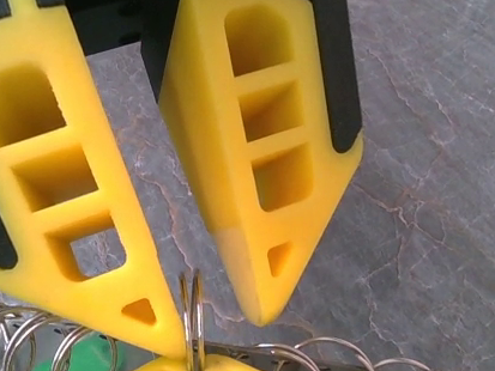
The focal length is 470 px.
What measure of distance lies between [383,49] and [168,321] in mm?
342

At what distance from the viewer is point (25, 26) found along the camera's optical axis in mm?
65

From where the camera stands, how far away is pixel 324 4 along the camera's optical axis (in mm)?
81

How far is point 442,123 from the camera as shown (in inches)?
13.02

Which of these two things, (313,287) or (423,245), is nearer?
(313,287)

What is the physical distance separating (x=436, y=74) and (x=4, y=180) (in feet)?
1.152

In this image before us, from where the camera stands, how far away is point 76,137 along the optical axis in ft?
0.226

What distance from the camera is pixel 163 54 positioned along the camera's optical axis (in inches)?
3.96

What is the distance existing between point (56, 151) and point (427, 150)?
0.286 meters

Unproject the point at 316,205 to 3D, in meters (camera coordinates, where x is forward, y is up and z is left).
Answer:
(0.087, -0.004, -0.012)

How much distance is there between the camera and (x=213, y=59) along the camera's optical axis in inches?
2.97

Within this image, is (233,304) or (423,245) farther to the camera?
(423,245)

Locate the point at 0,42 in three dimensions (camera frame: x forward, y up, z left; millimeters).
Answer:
(64, 20, 35)

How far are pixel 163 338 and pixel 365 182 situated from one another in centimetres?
23.4

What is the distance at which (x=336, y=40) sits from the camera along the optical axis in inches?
3.25

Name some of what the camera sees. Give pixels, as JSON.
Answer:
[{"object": "thin silver split keyring", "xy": [192, 309]}, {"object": "green-headed key", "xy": [87, 360]}]

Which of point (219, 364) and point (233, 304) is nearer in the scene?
point (219, 364)

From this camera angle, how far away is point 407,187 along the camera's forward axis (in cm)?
29.6
